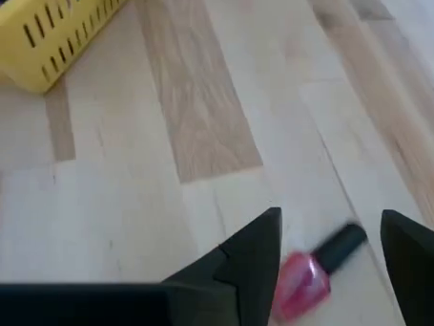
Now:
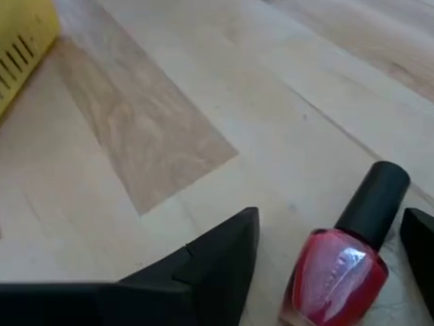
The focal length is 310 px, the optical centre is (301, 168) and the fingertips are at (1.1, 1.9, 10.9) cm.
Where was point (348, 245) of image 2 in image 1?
[314, 267]
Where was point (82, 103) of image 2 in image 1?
[154, 63]
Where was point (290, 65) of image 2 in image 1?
[322, 107]
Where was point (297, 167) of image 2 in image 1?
[299, 196]
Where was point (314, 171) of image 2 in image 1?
[310, 205]
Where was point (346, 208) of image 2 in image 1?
[321, 245]
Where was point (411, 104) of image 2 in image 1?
[392, 183]
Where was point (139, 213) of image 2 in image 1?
[180, 182]
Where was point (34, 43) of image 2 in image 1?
out of view
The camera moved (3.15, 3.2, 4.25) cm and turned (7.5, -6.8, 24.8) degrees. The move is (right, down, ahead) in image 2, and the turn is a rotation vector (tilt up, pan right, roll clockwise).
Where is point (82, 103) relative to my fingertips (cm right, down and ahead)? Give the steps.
In image 1: (154, 63)
Lens distortion: small
Corrected for the turn = (154, 63) rotated by (-7.5, 6.8, -24.8) degrees = (179, 167)
Disparity in x = 179 − 82 = 97 px
Pixels from centre = 179 − 301 = -122 px
Depth = (focal length × move right − pixels from centre × move ahead) / disparity = (310 × 3.15 − (-122) × 4.25) / 97 = (976.5 − (-518.5)) / 97 = 1495 / 97 = 15.4 cm
Right of the camera ≈ -11.1 cm
Down from the camera ≈ -3.3 cm
Offset = (right, down, depth) − fingertips = (-11.1, -3.3, 15.4) − (1.1, 1.9, 10.9) = (-12.2, -5.2, 4.5) cm
Between the fingers? no
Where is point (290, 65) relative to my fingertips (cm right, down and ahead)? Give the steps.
In image 1: (322, 107)
Lens distortion: small
Corrected for the turn = (322, 107) rotated by (-7.5, 6.8, -24.8) degrees = (339, 136)
Disparity in y = 136 − 65 = 71 px
Pixels from centre = 136 − 168 = -32 px
Depth = (focal length × move down − pixels from centre × move ahead) / disparity = (310 × 3.2 − (-32) × 4.25) / 71 = (992 − (-136)) / 71 = 1128 / 71 = 15.9 cm
Right of the camera = (x − centre x) × depth / focal length = (290 − 301) × 15.9 / 310 = -0.6 cm
Down from the camera = (y − centre y) × depth / focal length = (65 − 168) × 15.9 / 310 = -5.3 cm
Offset = (right, down, depth) − fingertips = (-0.6, -5.3, 15.9) − (1.1, 1.9, 10.9) = (-1.7, -7.2, 5.0) cm
Between the fingers? no
